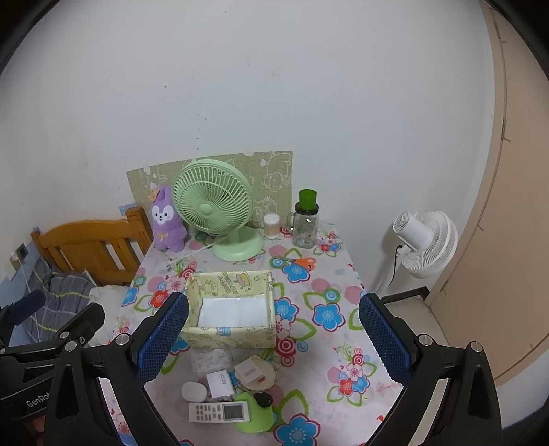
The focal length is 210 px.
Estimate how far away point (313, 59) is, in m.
0.459
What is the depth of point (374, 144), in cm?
63.7
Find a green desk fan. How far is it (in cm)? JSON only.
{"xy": [212, 192], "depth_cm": 46.2}
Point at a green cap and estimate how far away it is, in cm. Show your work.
Location: (307, 196)
Opposite edges: (307, 210), (308, 189)
Size in the image = √((308 − 307)² + (210 − 189)²) = 21 px
Real size ≈ 6.3 cm
Depth = focal length × real size ÷ size in the image = 210 × 6.3 ÷ 21 = 63.0 cm
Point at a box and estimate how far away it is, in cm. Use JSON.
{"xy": [239, 284], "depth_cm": 49.4}
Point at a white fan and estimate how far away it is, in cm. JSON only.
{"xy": [429, 236], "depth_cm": 65.2}
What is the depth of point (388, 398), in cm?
28.7
